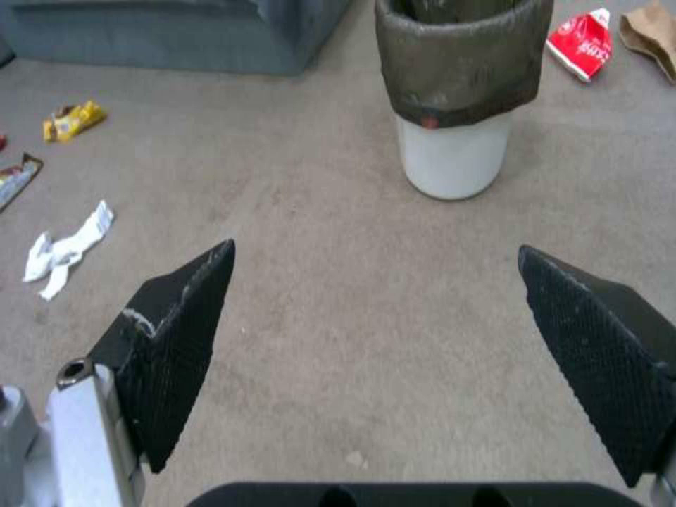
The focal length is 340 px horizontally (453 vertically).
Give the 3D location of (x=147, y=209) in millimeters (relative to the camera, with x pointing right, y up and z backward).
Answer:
(-438, 86, -795)

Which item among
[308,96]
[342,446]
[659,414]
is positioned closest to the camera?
[659,414]

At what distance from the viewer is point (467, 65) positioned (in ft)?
1.54

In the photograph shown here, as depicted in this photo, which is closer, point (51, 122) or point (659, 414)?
point (659, 414)

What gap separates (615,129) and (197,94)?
105.5 cm

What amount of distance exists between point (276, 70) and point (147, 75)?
0.51 meters

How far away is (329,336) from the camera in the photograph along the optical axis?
54.3 cm

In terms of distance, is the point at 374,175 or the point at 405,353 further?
the point at 374,175

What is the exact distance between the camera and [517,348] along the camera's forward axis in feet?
1.58

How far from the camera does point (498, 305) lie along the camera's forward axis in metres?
0.52

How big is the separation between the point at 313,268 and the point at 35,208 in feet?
2.56

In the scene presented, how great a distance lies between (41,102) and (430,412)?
151.5 cm

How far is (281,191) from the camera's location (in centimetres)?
74.5

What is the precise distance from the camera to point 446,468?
1.378 feet

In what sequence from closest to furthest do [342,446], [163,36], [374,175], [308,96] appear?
1. [342,446]
2. [374,175]
3. [308,96]
4. [163,36]

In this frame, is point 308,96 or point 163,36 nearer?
point 308,96

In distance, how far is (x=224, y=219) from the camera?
2.399ft

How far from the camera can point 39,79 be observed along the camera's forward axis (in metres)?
1.33

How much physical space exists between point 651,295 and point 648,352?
557mm

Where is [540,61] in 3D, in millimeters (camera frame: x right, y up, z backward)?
(297, 218, -505)

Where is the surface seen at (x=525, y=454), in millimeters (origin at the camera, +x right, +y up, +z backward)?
(224, -175, -414)

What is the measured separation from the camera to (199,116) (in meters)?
0.98

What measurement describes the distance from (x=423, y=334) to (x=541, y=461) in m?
0.18
